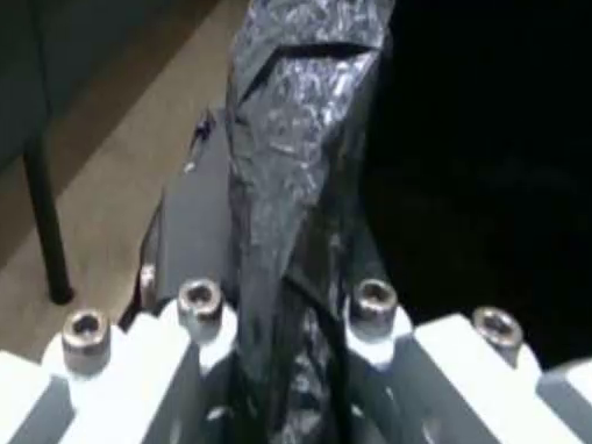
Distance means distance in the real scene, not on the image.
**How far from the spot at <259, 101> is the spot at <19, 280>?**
64.5 cm

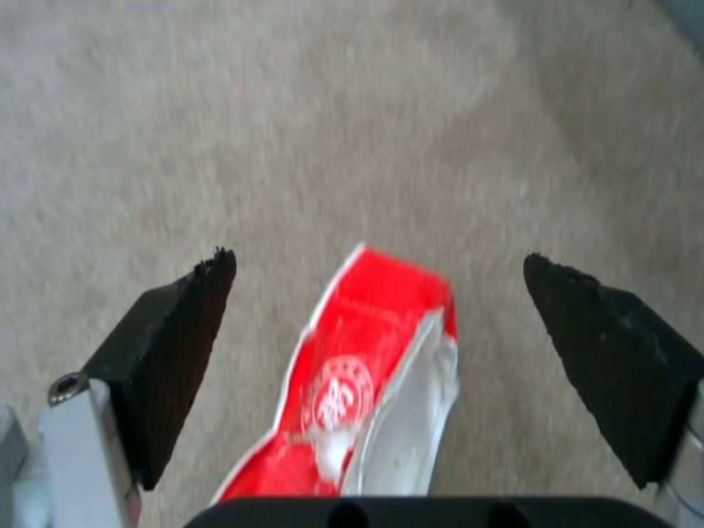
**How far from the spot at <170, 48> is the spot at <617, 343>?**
44.2 cm

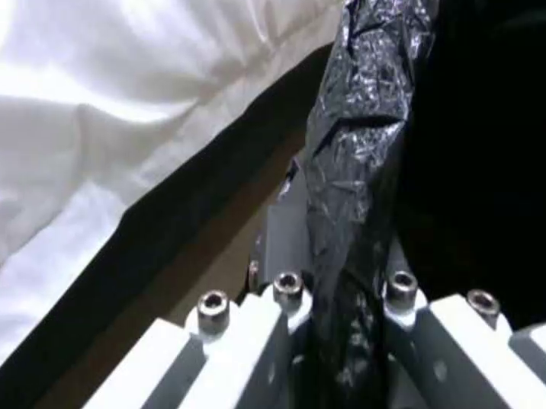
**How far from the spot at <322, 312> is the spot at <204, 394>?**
3.8 cm

